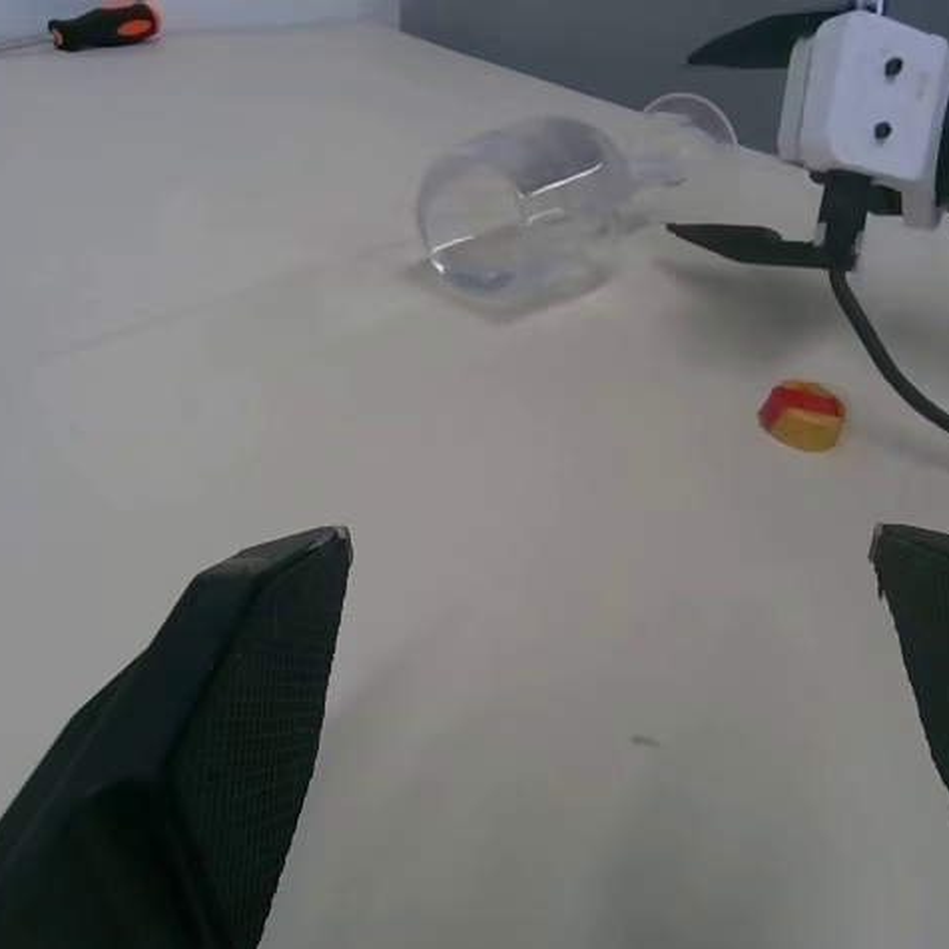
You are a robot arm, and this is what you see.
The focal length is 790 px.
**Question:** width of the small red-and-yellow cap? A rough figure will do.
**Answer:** 3 centimeters

